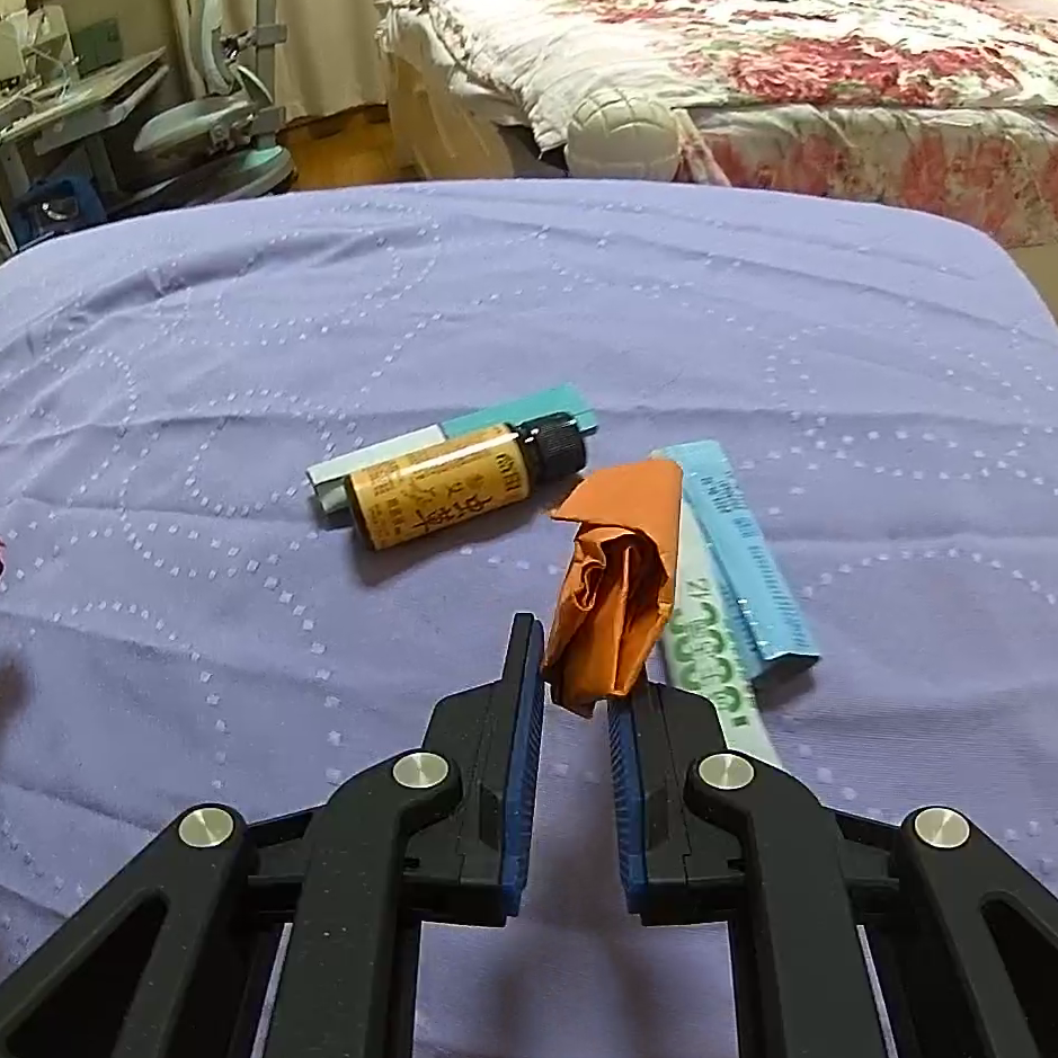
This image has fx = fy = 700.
In this image, the depth of the orange wrapper at (615, 602) is roughly 10 cm.
